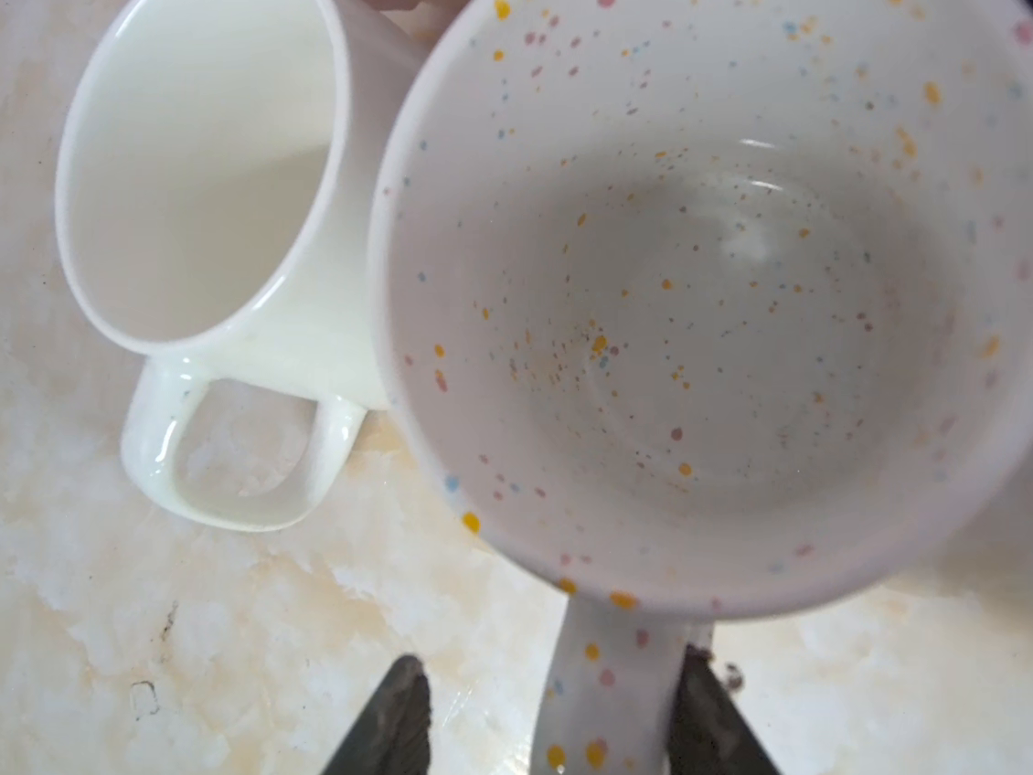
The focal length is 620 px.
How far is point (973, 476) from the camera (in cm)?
6.3
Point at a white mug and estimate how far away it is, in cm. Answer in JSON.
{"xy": [247, 78], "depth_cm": 15.3}
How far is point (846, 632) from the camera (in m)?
0.145
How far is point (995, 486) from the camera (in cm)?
6.3
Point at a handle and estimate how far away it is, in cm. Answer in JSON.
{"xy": [618, 649], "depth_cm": 8.2}
